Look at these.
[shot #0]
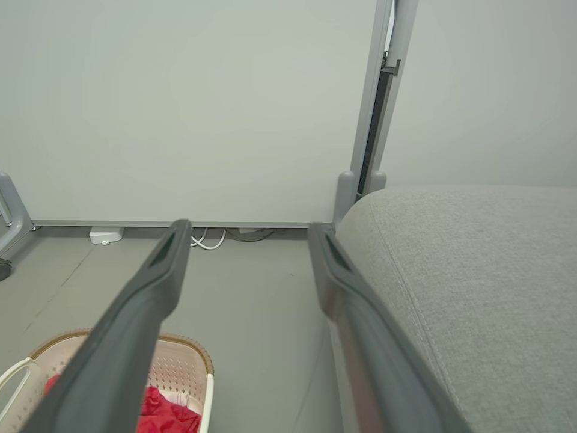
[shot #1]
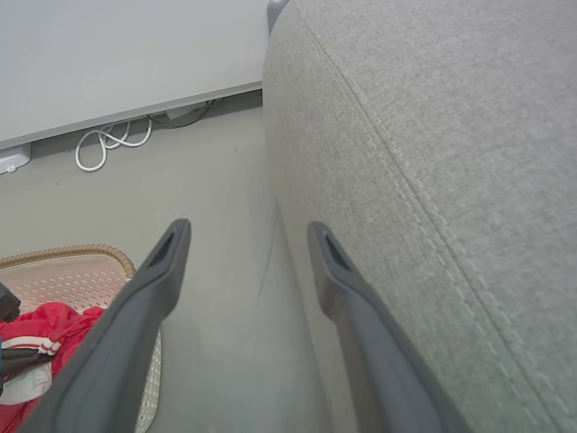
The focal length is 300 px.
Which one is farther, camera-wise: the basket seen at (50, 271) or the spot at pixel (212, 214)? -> spot at pixel (212, 214)
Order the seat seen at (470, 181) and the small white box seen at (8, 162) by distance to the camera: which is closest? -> seat
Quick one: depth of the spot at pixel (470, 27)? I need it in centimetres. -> 17.5
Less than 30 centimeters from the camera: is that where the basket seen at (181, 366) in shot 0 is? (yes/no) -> No
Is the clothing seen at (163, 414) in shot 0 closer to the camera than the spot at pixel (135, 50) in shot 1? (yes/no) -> Yes
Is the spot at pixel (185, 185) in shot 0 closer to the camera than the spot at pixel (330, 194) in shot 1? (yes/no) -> No
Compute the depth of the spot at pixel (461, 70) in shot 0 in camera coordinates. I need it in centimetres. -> 64.9
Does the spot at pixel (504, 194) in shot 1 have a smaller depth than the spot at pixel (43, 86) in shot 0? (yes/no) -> Yes
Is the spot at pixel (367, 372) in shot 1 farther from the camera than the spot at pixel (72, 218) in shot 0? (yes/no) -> No
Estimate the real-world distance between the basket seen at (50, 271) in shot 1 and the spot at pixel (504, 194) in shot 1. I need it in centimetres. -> 45.6
